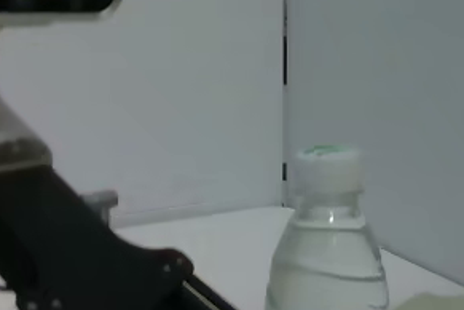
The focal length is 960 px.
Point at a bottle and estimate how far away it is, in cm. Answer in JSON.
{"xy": [326, 302], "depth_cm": 45.3}
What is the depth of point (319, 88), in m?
1.00
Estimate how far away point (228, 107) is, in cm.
102.3
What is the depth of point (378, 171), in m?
0.91
